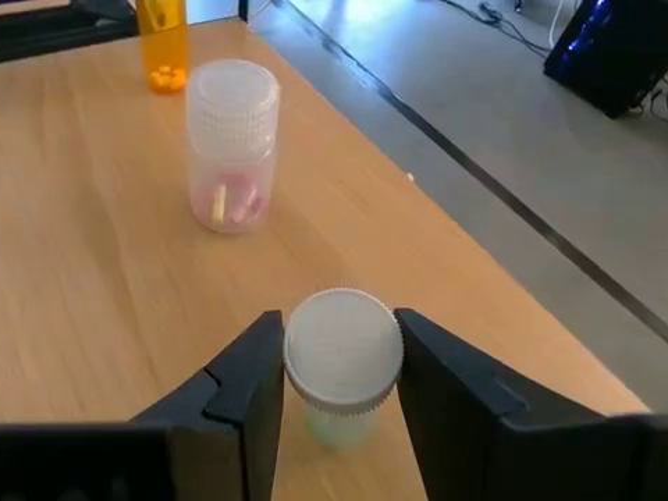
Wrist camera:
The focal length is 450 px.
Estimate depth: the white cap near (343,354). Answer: Approximately 3.6 inches.
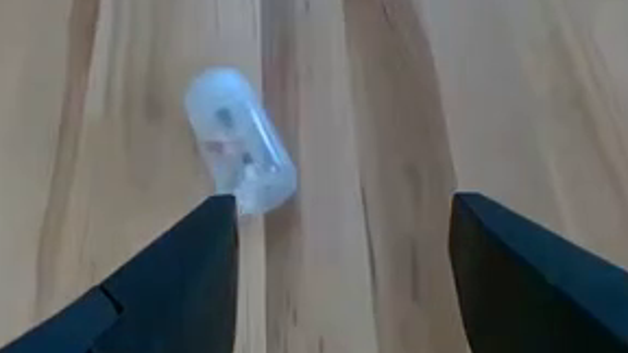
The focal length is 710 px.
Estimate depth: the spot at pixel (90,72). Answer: Approximately 13.8 inches.
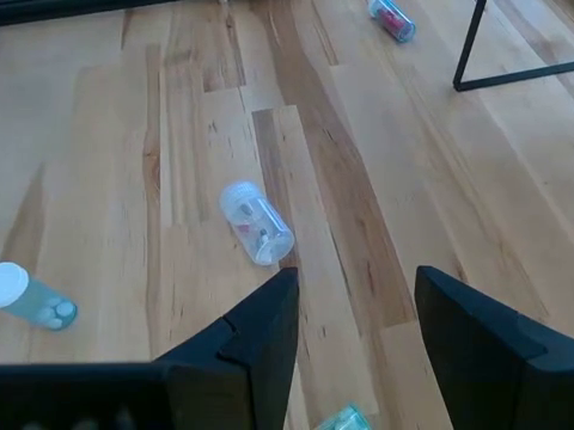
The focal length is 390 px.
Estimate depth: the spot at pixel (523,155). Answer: Approximately 12.6 inches.
